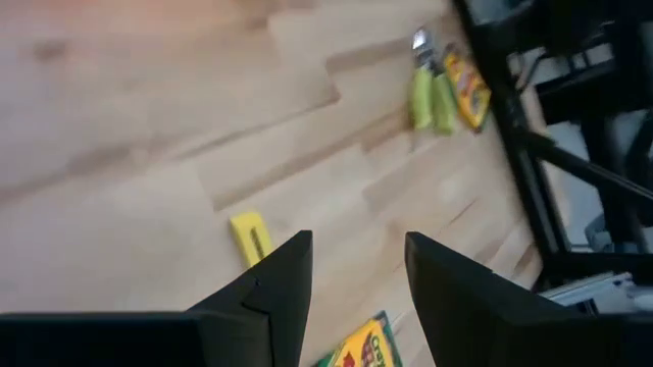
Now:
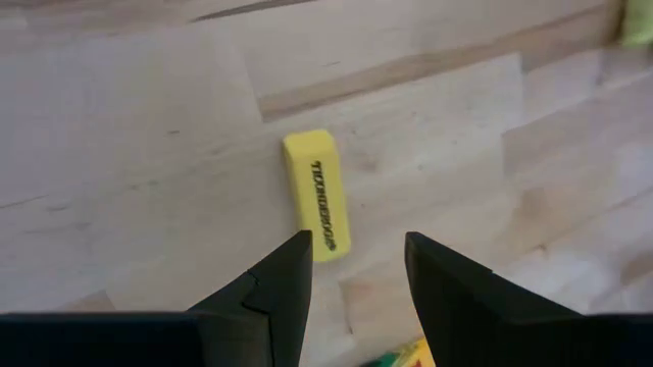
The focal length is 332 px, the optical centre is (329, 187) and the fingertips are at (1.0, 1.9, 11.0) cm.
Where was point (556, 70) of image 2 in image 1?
[384, 148]
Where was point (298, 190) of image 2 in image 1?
[244, 247]
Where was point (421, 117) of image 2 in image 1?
[310, 190]
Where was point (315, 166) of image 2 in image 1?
[252, 230]
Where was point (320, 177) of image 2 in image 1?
[256, 237]
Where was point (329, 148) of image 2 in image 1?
[258, 218]
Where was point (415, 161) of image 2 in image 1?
[312, 217]
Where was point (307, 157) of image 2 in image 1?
[247, 226]
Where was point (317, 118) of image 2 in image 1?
[248, 203]
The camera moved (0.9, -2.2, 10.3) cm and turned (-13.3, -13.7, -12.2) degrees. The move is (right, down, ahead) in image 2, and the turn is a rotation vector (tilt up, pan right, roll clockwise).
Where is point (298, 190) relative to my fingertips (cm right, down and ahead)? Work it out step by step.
Match in image 1: (244, 247)
Lens distortion: small
Without the rotation = (244, 247) rotated by (13.3, 13.7, 12.2) degrees = (323, 159)
Parallax in y = 159 - 190 = -31 px
Pixels from centre = 159 - 187 = -28 px
Depth = (focal length * move down - pixels from centre * move ahead) / parallax = (332 * (-2.2) - (-28) * 10.3) / (-31) = (-730.4 - (-288.4)) / (-31) = -442 / (-31) = 14.3 cm
Right of the camera = (x - centre x) * depth / focal length = (298 - 329) * 14.3 / 332 = -1.3 cm
Down from the camera = (y - centre y) * depth / focal length = (190 - 187) * 14.3 / 332 = 0.1 cm
From the fingertips = (right, down, depth) - fingertips = (-1.3, 0.1, 14.3) - (1.0, 1.9, 11.0) = (-2.3, -1.8, 3.3) cm
Would closing now pinch that exact spot? no
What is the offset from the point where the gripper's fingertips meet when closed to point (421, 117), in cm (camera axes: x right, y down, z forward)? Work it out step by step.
Match in image 1: (310, 190)
Lens distortion: small, but the point shifts too little to triangulate reliably
Depth: about 17.5 cm
Right of the camera = (x - centre x) * depth / focal length = (421 - 329) * 17.5 / 332 = 4.8 cm
Down from the camera = (y - centre y) * depth / focal length = (117 - 187) * 17.5 / 332 = -3.7 cm
From the fingertips = (right, down, depth) - fingertips = (4.8, -3.7, 17.5) - (1.0, 1.9, 11.0) = (3.8, -5.6, 6.5) cm
Would closing now pinch that exact spot? no
